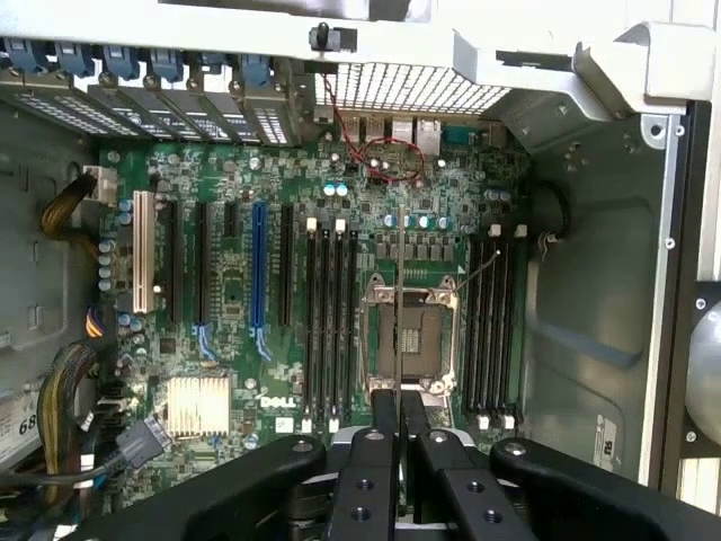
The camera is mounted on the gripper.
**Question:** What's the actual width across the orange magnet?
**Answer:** No orange magnet in view.

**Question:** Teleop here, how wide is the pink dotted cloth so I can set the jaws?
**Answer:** Not in the image.

